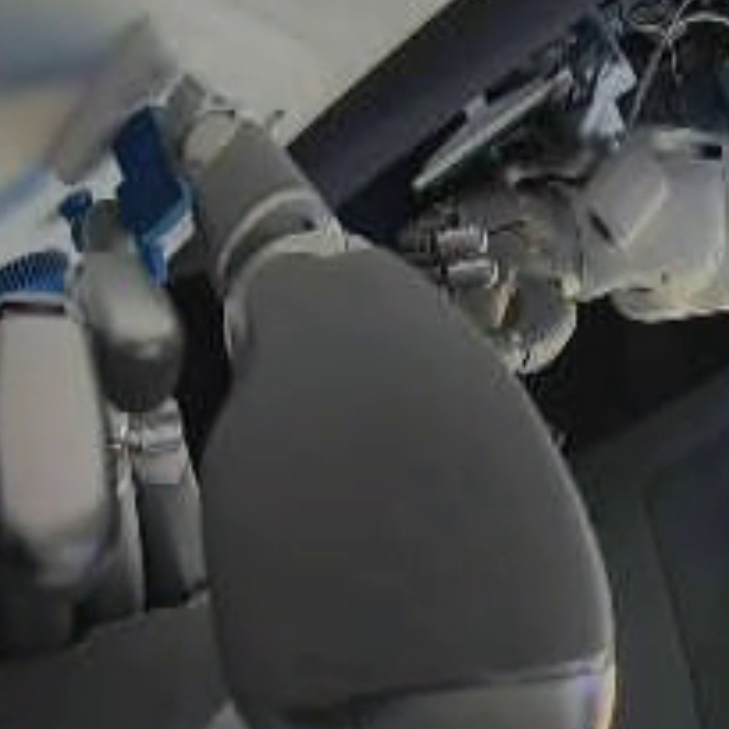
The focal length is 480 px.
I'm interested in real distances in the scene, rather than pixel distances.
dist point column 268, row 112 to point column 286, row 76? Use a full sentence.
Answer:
Between point column 268, row 112 and point column 286, row 76, the distance is 1.7 cm.
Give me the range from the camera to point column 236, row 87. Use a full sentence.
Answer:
Looking through the camera, point column 236, row 87 is about 14.5 cm away.
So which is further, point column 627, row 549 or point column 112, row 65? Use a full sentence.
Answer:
Ranking point column 627, row 549 and point column 112, row 65 by depth, the farther comes out as point column 627, row 549.
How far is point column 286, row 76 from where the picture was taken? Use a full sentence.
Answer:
In camera coordinates, point column 286, row 76 has a depth of 16.6 cm.
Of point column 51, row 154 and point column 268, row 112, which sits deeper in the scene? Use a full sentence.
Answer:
Between point column 51, row 154 and point column 268, row 112, the object deeper in the scene is point column 268, row 112.
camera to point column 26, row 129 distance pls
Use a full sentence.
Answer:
The camera sees point column 26, row 129 at a depth of 9.2 cm.
